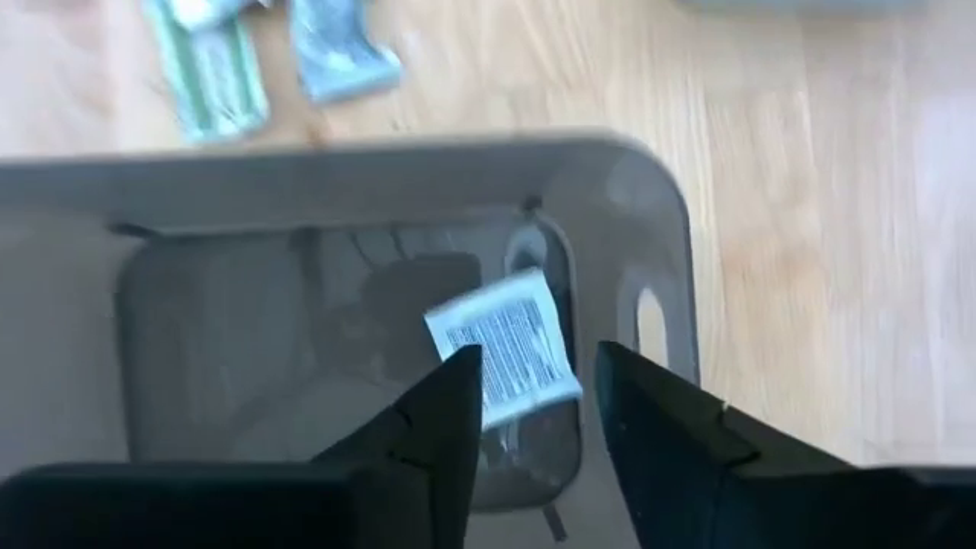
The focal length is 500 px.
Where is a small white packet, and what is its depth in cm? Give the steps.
Position in the image: (504, 317)
Edge pixels: (480, 288), (530, 411)
Apparent size = √((530 - 480)² + (411 - 288)²) = 133 px
Real size ≈ 5.2 cm
Distance from the camera = focal length · real size / apparent size = 500 · 5.2 / 133 = 19.5 cm
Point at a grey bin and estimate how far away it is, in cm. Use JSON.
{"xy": [290, 267], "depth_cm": 19.2}
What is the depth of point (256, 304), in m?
0.19
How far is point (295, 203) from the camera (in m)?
0.19
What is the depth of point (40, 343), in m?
0.18
